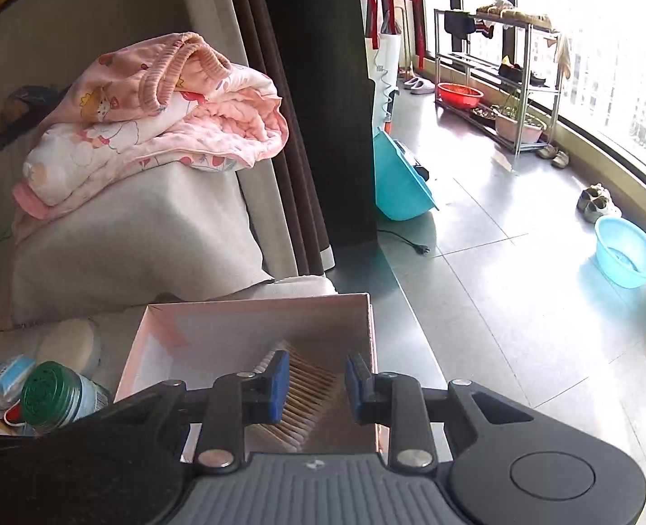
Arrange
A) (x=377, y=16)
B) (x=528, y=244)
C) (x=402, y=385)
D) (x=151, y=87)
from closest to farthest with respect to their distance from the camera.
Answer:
(x=402, y=385) < (x=151, y=87) < (x=377, y=16) < (x=528, y=244)

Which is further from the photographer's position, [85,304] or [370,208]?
[370,208]

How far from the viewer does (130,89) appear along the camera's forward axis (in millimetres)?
282

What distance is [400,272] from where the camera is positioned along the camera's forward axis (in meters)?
1.077

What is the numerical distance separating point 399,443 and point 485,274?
1102mm

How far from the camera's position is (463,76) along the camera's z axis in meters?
2.258

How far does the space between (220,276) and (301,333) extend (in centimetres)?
9.4

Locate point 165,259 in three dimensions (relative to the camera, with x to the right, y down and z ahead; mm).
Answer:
(-149, -4, 295)

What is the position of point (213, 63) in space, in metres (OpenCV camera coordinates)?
(-0.127, -0.236, 0.333)

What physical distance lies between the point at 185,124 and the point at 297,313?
26.3 cm

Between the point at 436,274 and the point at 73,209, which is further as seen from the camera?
the point at 436,274

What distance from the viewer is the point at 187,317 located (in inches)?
10.93

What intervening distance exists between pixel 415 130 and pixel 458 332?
148.7 centimetres

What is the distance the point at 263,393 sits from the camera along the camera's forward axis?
9.1 centimetres

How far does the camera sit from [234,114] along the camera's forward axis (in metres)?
0.462

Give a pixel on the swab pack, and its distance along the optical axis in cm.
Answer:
(306, 390), 26.3 cm

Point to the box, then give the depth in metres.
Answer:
(230,318), 0.276 metres

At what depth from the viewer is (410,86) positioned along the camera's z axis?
8.386ft

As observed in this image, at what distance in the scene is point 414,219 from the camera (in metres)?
1.261
